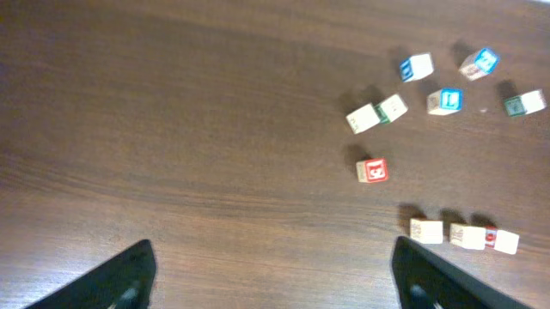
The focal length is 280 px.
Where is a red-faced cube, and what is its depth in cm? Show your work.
Pixel: (371, 167)
Edge pixels: (358, 173), (387, 168)
Apparent size = √((387 - 358)² + (173 - 168)²) = 29 px
True size ≈ 4.0 cm
Depth = focal length · true size / apparent size = 280 · 4.0 / 29 = 38.6 cm
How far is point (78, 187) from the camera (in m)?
0.381
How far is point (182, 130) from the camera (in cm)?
40.0
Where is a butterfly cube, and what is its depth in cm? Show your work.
Pixel: (445, 99)
Edge pixels: (445, 88), (445, 114)
Apparent size = 114 - 88 = 26 px
True size ≈ 3.8 cm
Depth = focal length · true size / apparent size = 280 · 3.8 / 26 = 40.9 cm
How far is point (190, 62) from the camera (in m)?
0.408
